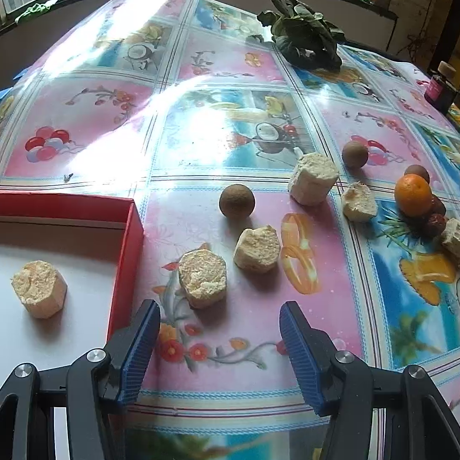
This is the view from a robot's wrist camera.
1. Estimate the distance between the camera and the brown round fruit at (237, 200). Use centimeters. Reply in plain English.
Around 14.6 cm.
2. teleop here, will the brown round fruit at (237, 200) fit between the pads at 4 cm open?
yes
